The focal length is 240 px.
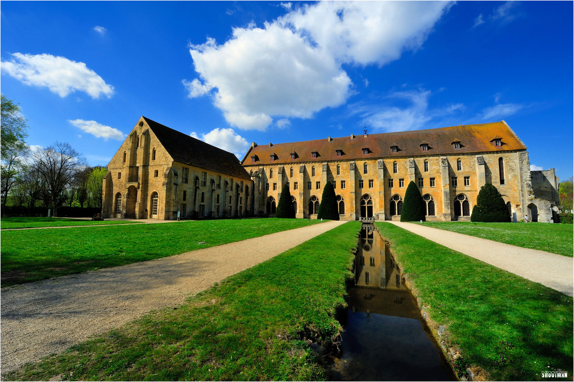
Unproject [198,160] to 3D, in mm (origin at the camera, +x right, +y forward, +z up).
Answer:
(-13620, 37000, 4658)

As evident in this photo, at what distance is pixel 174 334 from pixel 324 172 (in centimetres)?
4107

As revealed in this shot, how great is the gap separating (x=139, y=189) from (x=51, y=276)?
30379mm

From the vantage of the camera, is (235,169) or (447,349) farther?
(235,169)

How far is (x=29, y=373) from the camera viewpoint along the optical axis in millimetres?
2846

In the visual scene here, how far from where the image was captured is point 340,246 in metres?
13.1

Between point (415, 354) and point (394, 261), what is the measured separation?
7.65 m

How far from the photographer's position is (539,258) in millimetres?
9641

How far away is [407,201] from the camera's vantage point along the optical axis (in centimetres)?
3741

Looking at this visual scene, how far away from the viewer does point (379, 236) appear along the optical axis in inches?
839

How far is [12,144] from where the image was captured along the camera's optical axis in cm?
2830

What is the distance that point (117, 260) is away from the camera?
8.31 meters

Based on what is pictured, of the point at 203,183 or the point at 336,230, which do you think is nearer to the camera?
the point at 336,230

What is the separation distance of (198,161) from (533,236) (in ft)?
122

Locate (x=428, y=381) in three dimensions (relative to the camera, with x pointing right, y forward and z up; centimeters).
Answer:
(223, 378, -300)

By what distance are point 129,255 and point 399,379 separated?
9.56 meters

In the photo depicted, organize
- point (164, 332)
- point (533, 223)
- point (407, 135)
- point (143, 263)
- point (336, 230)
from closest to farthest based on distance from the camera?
point (164, 332), point (143, 263), point (336, 230), point (533, 223), point (407, 135)

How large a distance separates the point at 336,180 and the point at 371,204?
293 inches

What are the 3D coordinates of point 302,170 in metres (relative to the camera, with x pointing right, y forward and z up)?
(2.92, 45.06, 3.82)

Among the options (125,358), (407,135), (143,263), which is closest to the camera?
(125,358)

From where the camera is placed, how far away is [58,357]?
3092 mm

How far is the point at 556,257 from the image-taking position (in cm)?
975

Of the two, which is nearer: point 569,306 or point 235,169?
point 569,306
